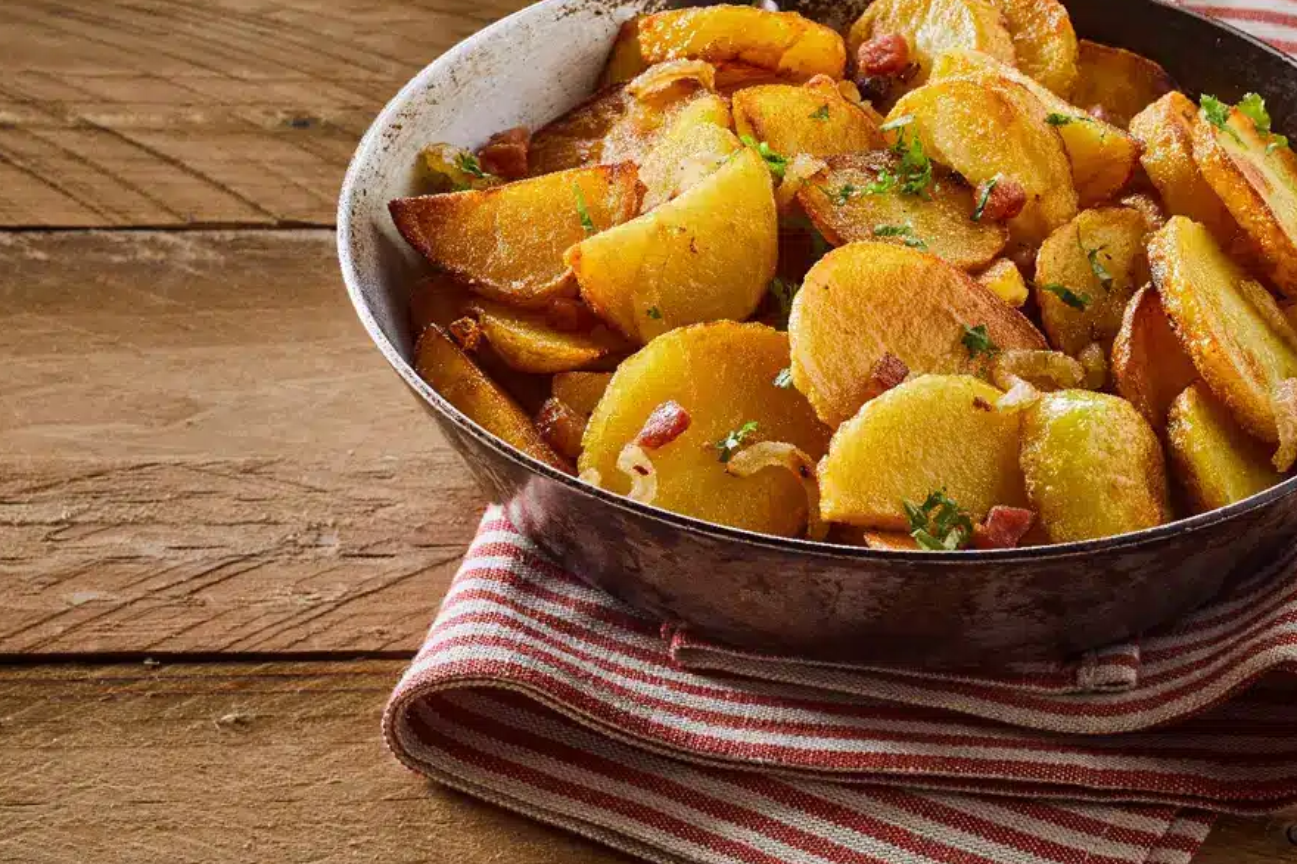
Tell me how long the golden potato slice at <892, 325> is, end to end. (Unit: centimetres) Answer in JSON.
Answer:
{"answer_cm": 5.2}
